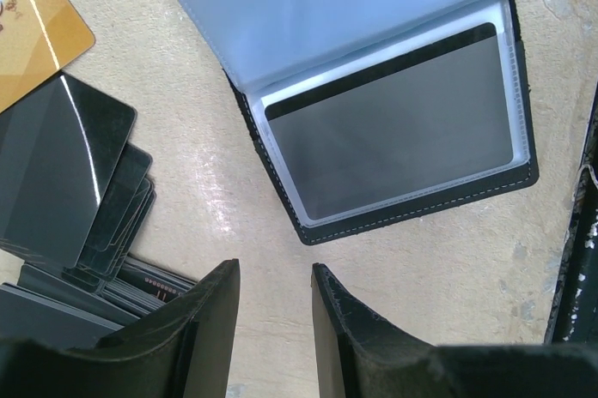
* **the gold VIP card at 1,43 offset left or right of the jaws:** Left by 11.1cm.
* **forward distance from the gripper tips along the tool axis to the gold VIP card at 1,43:** 6.9cm.
